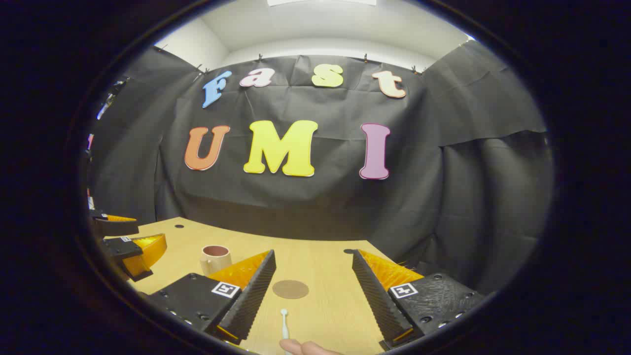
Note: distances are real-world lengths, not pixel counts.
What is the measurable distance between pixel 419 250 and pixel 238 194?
101.0 centimetres

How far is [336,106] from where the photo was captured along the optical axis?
764 millimetres

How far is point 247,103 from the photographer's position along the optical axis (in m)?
0.771

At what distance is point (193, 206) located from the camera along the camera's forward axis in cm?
67.3

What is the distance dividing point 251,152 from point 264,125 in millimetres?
175

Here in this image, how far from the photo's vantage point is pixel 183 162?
2.339 feet

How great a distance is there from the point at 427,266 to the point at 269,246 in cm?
84.2

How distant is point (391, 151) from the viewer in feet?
2.280

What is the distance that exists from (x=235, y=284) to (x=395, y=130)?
85.7 cm

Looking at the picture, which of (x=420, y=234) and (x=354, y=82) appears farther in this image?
(x=354, y=82)

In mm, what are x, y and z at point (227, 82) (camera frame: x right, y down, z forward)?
(-658, -834, 803)

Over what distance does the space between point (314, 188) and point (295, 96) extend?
603 mm

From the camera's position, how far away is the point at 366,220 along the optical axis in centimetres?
71.9

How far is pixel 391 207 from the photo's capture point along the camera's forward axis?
2.310 feet

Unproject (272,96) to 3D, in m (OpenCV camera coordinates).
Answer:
(-0.261, -0.568, 0.781)

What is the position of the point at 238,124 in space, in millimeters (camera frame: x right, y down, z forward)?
(-440, -368, 759)

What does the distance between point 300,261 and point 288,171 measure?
0.440 metres

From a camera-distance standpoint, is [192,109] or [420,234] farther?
[192,109]

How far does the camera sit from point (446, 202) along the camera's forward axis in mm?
597

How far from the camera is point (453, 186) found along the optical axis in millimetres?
563
